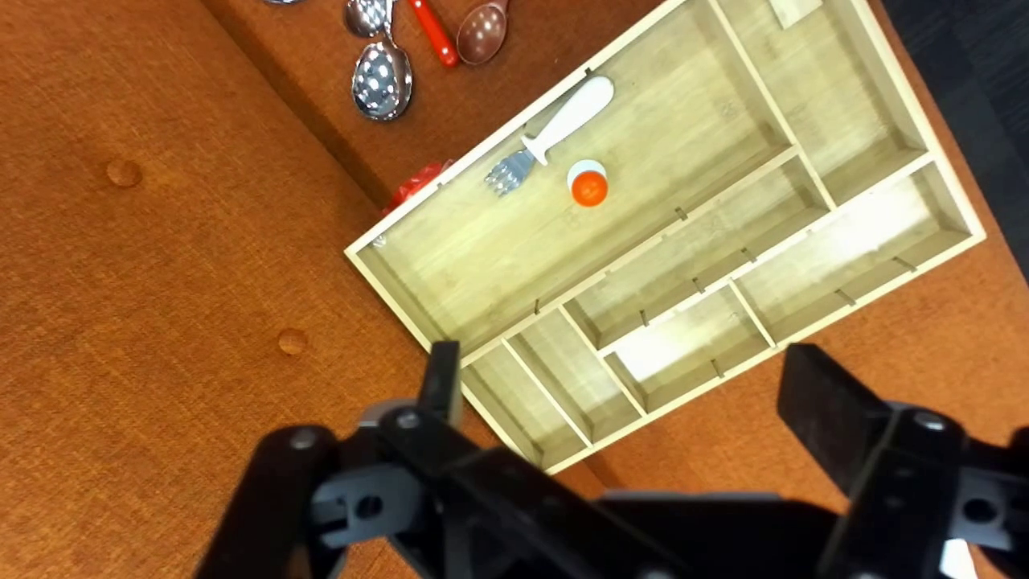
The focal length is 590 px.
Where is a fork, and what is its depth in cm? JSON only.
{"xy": [595, 93], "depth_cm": 48.1}
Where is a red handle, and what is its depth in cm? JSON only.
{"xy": [444, 55], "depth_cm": 60.2}
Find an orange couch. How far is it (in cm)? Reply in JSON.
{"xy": [170, 254], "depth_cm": 46.3}
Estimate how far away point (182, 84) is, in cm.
52.1
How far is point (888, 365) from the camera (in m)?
0.691
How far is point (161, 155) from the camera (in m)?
0.485
